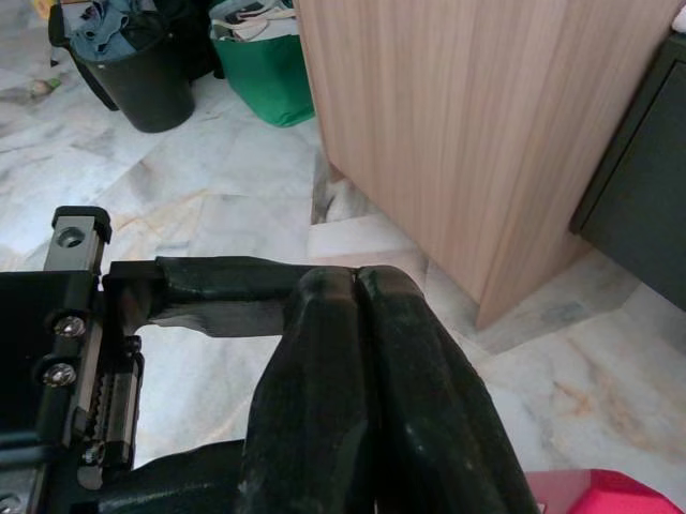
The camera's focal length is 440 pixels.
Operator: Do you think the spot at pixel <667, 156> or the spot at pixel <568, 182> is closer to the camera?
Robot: spot at pixel <667, 156>
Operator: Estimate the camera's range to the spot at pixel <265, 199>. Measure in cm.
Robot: 119.1
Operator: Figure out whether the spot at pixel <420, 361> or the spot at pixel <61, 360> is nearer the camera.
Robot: spot at pixel <420, 361>
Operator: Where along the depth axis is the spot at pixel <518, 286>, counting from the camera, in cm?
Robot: 83.1
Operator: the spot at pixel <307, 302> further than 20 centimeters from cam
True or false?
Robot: false
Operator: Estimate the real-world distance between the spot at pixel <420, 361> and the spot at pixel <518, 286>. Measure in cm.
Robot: 83.8
